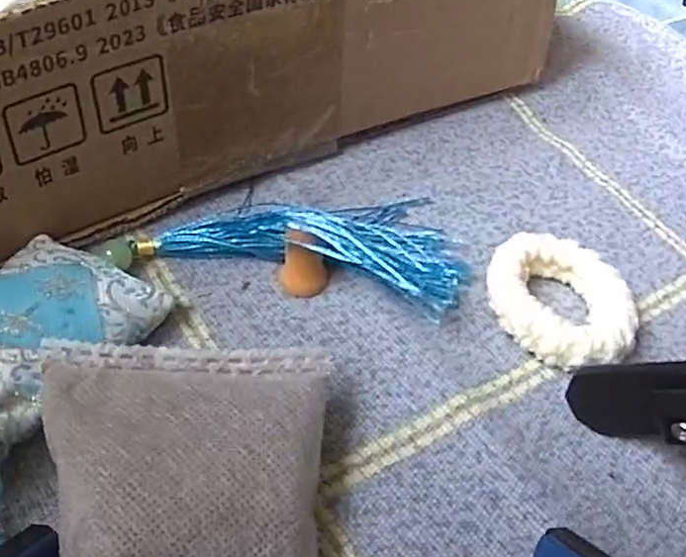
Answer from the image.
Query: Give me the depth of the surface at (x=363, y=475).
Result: 0.163m
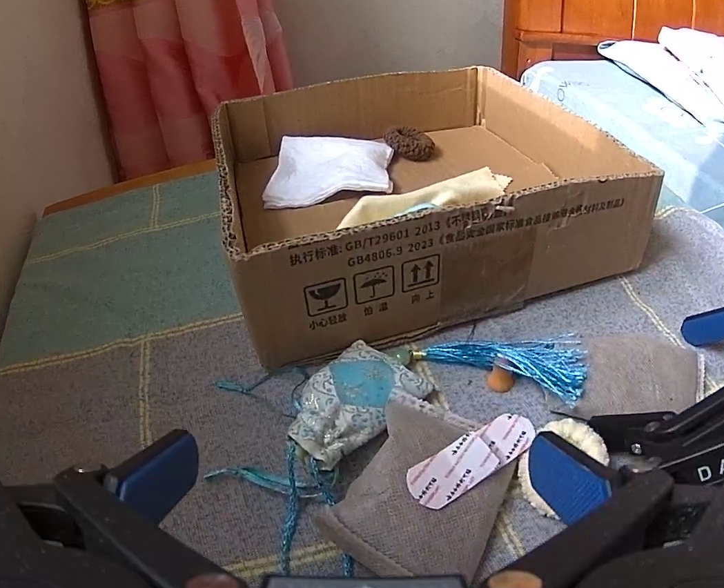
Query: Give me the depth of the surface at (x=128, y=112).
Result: 0.727m
